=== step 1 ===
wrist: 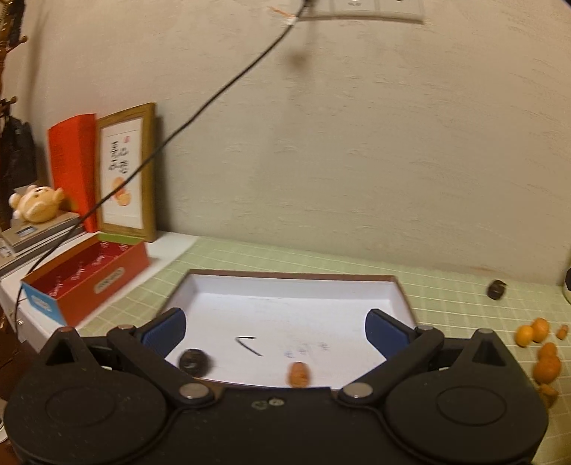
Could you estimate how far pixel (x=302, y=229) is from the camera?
It's about 595 mm away.
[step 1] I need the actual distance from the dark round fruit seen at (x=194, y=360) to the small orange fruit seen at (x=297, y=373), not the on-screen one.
119 mm
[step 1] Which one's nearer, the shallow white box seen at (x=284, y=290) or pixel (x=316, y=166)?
The shallow white box seen at (x=284, y=290) sits closer.
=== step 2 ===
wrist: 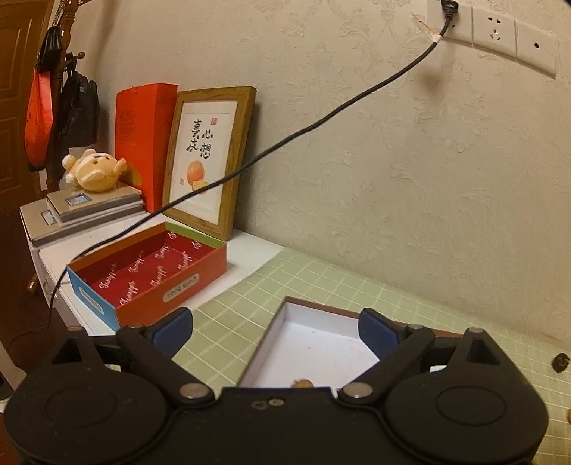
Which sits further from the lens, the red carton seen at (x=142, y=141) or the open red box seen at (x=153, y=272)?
The farther one is the red carton.
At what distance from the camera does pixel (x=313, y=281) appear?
491 mm from the camera.
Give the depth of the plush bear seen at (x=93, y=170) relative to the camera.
It's 611 mm away.
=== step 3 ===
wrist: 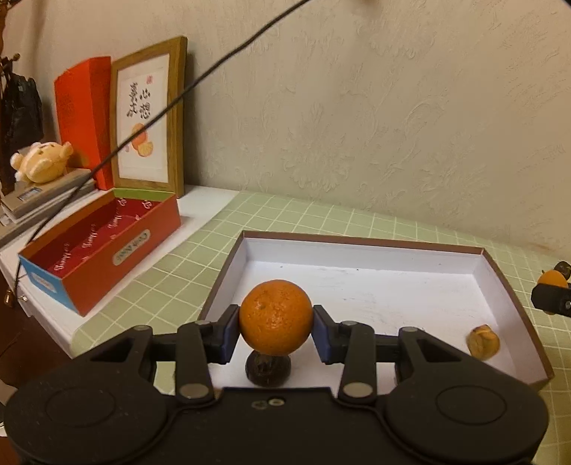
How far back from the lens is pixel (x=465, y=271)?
Its depth is about 323 mm.
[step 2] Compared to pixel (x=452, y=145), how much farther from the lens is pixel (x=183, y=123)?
Estimated 237 mm.
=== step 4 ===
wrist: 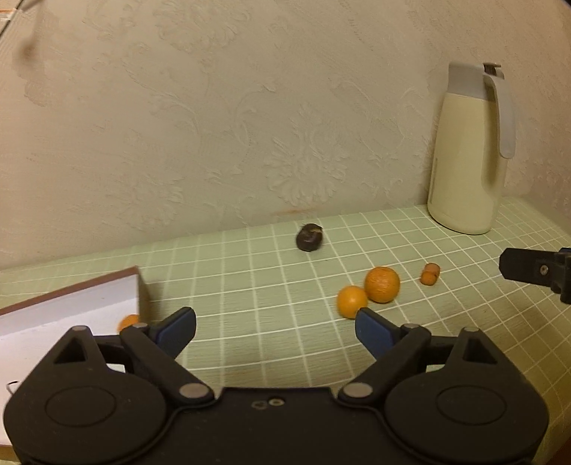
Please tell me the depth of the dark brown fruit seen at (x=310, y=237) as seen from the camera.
It's 368 mm away.
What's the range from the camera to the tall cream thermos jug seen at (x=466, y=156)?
The tall cream thermos jug seen at (x=466, y=156) sits about 332 mm away.
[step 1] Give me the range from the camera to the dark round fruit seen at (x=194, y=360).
280 mm.
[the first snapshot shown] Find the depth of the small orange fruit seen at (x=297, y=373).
Depth: 265 mm.
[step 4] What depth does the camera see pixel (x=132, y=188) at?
Approximately 394 mm.
